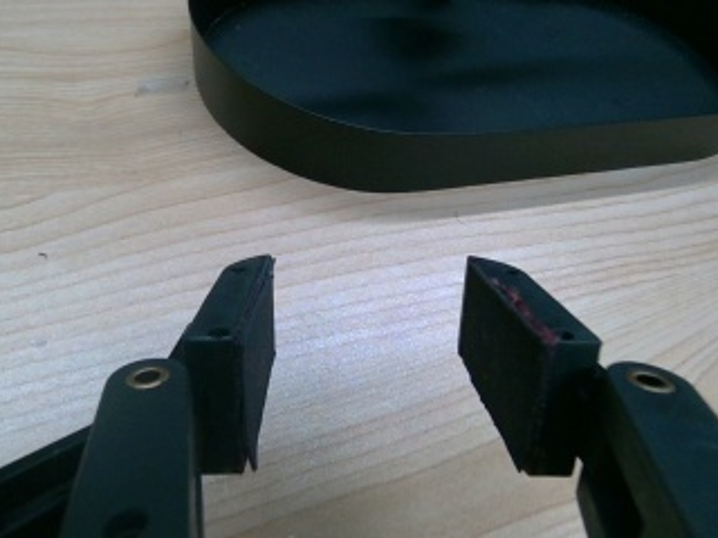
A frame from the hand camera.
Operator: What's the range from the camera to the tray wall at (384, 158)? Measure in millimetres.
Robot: 174 millimetres.
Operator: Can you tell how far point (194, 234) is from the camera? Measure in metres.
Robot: 0.162 metres.
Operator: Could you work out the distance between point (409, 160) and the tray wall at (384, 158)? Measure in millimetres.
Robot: 9 millimetres.
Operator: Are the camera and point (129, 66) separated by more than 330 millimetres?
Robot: No.
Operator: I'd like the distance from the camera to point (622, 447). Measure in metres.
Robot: 0.063 metres.
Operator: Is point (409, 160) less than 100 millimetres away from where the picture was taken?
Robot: No.
